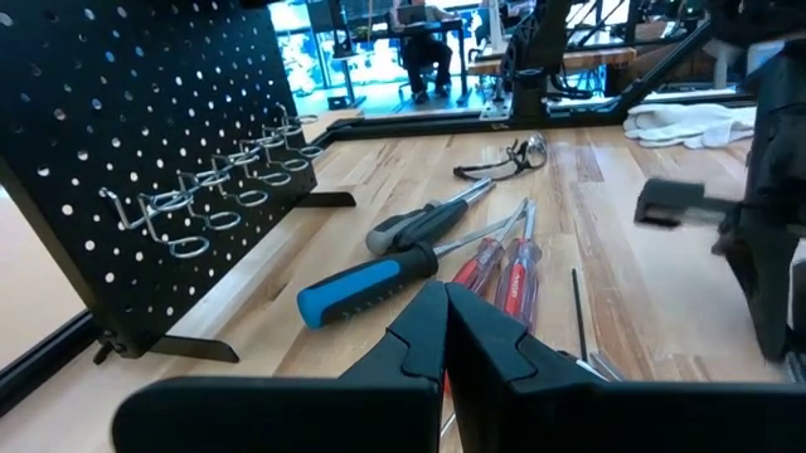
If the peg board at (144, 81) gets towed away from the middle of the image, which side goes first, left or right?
left
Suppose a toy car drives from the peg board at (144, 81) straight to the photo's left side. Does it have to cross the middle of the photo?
no
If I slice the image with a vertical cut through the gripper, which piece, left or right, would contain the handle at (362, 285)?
left
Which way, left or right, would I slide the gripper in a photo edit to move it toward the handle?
left
